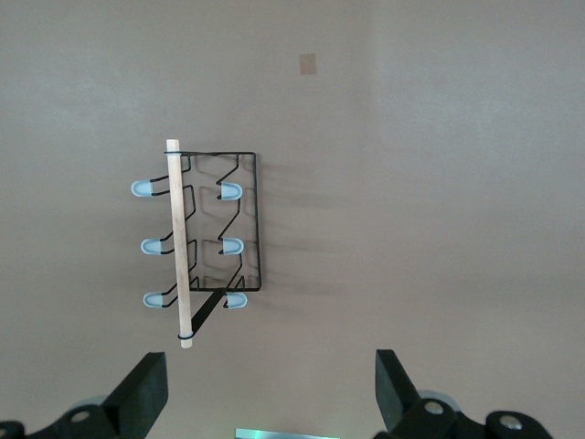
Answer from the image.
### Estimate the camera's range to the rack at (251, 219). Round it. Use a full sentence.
From where the picture was taken, the rack at (251, 219) is about 23in away.

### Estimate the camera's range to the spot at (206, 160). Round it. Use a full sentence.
From where the picture was taken, the spot at (206, 160) is about 22in away.

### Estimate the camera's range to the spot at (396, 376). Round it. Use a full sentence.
From where the picture was taken, the spot at (396, 376) is about 5in away.

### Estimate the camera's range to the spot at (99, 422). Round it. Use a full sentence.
From where the picture was taken, the spot at (99, 422) is about 4in away.

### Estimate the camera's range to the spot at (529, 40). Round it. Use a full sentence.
From where the picture was taken, the spot at (529, 40) is about 20in away.

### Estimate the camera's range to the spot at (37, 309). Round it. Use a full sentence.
From where the picture was taken, the spot at (37, 309) is about 25in away.

